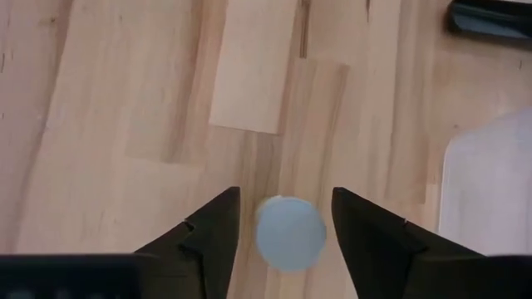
the white-capped bottle z-depth: 0.10 metres
